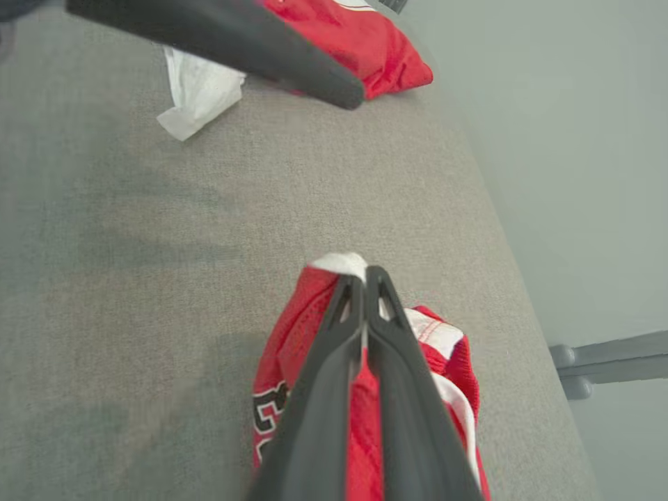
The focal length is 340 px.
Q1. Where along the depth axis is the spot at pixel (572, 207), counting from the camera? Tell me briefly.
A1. The spot at pixel (572, 207) appears at a camera distance of 56.5 centimetres.

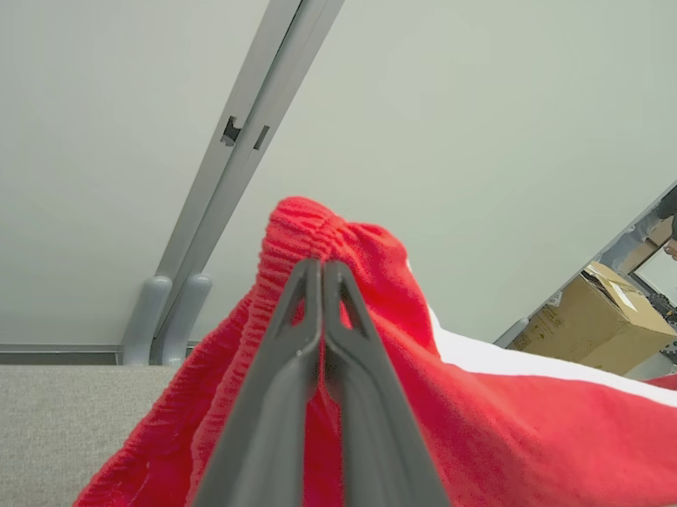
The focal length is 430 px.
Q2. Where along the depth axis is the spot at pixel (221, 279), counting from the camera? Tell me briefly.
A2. The spot at pixel (221, 279) appears at a camera distance of 62.8 centimetres.

